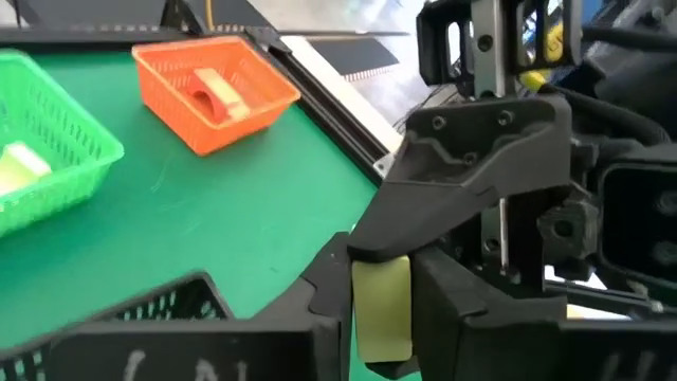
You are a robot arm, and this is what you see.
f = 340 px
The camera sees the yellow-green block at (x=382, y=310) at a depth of 9 cm.
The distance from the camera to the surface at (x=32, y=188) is 20 cm.
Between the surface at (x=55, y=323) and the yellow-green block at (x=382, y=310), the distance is 23 cm.
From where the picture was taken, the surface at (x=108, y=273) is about 24 cm away.
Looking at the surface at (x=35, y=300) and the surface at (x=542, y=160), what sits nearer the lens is the surface at (x=542, y=160).
